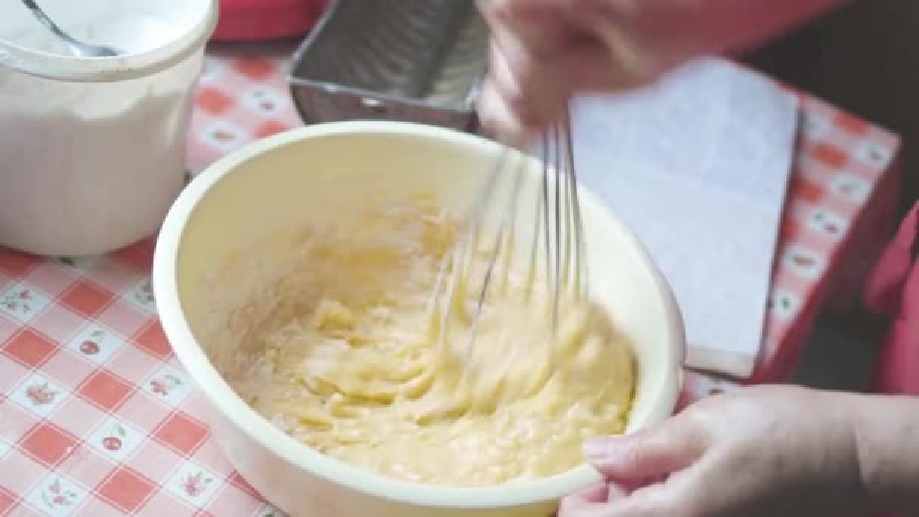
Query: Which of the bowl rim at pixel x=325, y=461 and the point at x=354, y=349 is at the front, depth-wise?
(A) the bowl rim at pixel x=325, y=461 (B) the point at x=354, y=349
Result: (A) the bowl rim at pixel x=325, y=461
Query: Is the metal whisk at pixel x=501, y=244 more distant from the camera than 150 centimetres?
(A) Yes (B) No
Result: (B) No
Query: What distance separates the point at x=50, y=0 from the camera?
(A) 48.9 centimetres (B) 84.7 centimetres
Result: (B) 84.7 centimetres
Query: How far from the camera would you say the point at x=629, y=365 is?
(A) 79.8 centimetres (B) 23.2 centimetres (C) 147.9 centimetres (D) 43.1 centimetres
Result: (A) 79.8 centimetres
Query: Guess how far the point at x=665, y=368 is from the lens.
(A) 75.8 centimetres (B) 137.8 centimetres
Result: (A) 75.8 centimetres
